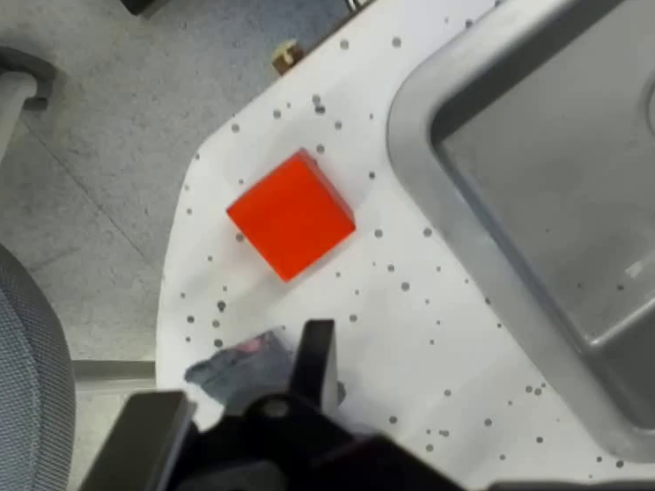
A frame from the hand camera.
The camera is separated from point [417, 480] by nine centimetres.
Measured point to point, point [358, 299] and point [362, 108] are seven centimetres apart.
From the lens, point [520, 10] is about twenty-one centimetres away.
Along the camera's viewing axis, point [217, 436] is twelve centimetres out.
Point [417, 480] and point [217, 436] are four centimetres apart.
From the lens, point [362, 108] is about twenty-two centimetres away.
